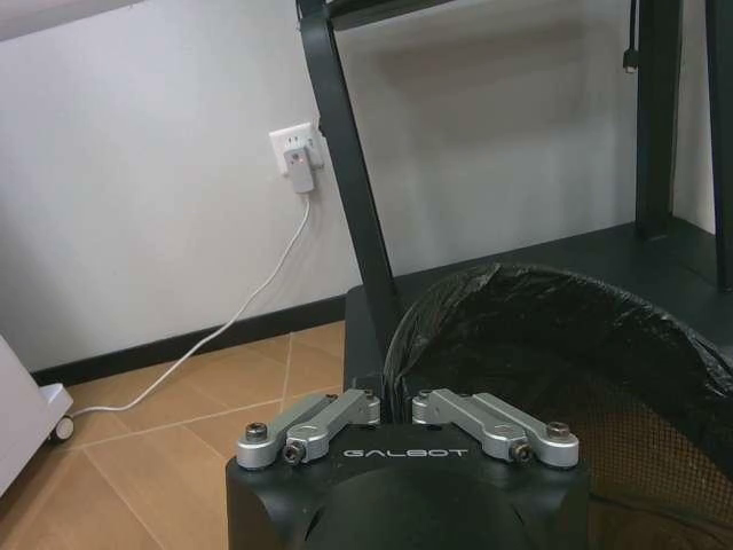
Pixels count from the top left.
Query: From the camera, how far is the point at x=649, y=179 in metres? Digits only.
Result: 0.797
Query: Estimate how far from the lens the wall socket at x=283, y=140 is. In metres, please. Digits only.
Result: 0.855
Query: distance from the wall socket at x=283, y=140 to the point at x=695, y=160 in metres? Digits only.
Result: 0.763
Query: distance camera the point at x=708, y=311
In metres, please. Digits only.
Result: 0.642
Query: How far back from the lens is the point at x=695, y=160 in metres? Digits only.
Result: 0.811
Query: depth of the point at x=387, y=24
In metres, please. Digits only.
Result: 0.785
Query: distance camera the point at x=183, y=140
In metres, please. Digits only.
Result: 0.850
